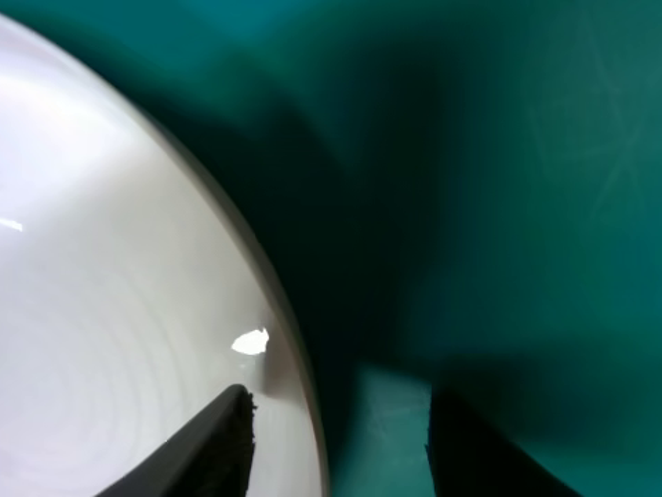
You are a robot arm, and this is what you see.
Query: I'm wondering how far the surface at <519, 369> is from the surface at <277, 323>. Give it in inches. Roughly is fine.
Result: Around 2 inches
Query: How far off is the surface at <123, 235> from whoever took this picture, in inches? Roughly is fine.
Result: Around 4 inches
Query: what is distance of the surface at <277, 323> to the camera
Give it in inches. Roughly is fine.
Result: Around 4 inches
